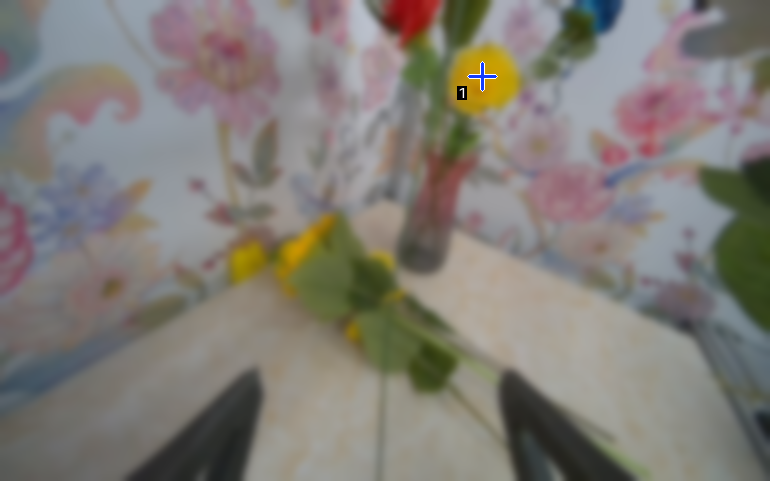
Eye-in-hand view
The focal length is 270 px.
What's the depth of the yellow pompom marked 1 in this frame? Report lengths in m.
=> about 0.270 meters
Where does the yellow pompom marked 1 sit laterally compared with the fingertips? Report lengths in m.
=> right: 0.101 meters
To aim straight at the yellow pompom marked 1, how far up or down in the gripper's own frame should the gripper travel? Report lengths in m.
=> up: 0.098 meters
